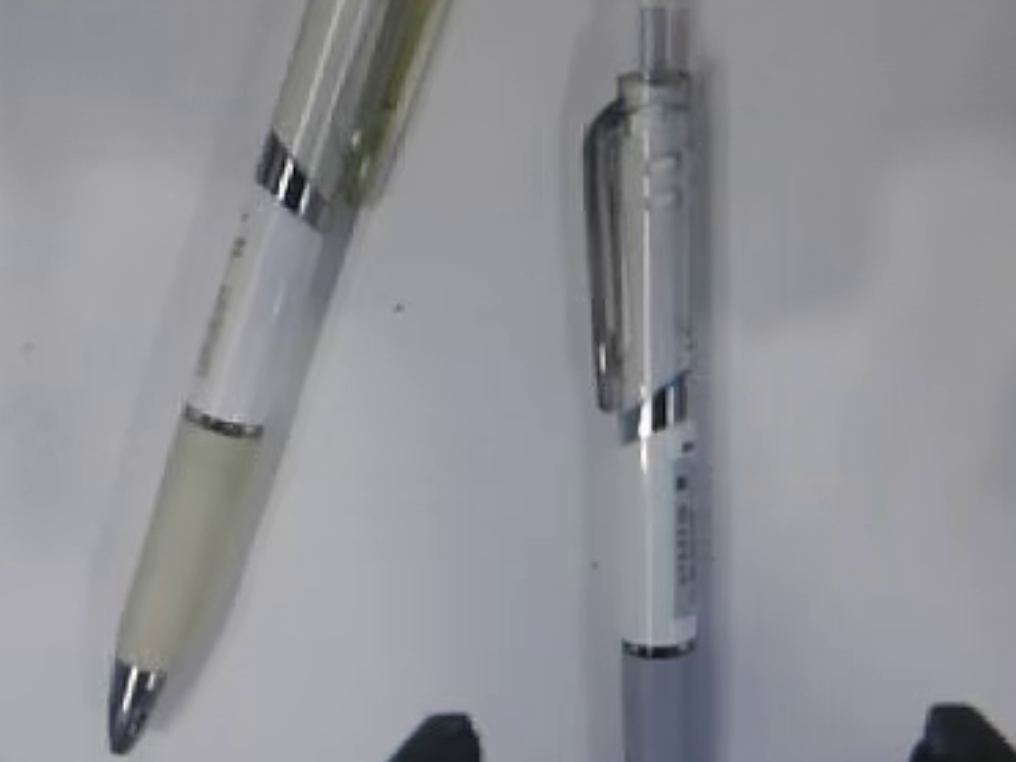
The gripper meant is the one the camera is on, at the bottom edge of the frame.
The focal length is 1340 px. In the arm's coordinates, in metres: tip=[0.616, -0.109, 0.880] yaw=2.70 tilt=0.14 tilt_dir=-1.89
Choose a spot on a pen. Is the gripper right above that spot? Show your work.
Pen: at (636, 141)
Spot straight below the gripper: (686, 485)
Offset right in the picture ≈ -0.007 m
Offset up in the picture ≈ 0.049 m
Picture right, in the arm's axes = (cos(yaw), sin(yaw)) = (cos(2.70), sin(2.70)) = (-0.904, 0.427)
Picture up, in the arm's axes = (-sin(yaw), cos(yaw)) = (-0.427, -0.904)
Move = offset right × picture right + offset up × picture up = -0.007 × (-0.904, 0.427) + 0.049 × (-0.427, -0.904) = (-0.015, -0.047) m
New position = tip + move = (0.616, -0.109) + (-0.015, -0.047) = (0.601, -0.156) m
Distance to move = √((-0.015)² + (-0.047)²) = 0.049 m
Lined up (within 0.02 m)? 0.049 ≥ 0.02, so no
